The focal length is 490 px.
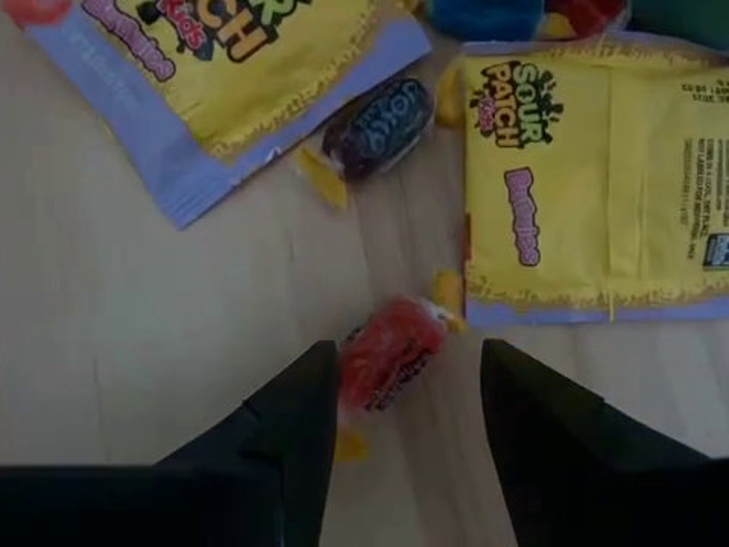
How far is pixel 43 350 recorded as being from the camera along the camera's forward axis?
0.373 ft

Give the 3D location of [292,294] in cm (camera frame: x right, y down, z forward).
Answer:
(-1.8, 0.5, 12.3)

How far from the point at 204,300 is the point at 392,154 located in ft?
0.192

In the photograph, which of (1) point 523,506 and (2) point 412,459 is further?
(2) point 412,459

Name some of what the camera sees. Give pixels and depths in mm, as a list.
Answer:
- square yellow packet (606, 181): 126 mm
- red wrapped sweet (389, 357): 111 mm
- dark blue wrapped sweet (377, 125): 118 mm

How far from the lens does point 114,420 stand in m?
0.114

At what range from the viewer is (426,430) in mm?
122

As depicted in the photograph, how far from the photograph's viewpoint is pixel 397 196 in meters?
0.130

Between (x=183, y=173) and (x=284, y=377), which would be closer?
(x=284, y=377)

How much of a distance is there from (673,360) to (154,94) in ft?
0.489

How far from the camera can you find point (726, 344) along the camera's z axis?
13.6 cm

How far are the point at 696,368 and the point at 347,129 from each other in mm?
112

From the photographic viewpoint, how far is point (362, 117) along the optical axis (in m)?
0.119

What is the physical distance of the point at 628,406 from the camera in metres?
0.130

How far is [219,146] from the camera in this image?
0.400ft

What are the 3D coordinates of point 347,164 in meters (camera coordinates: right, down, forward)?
(-0.004, -0.027, 0.121)

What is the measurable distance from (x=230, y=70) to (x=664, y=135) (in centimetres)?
11.0
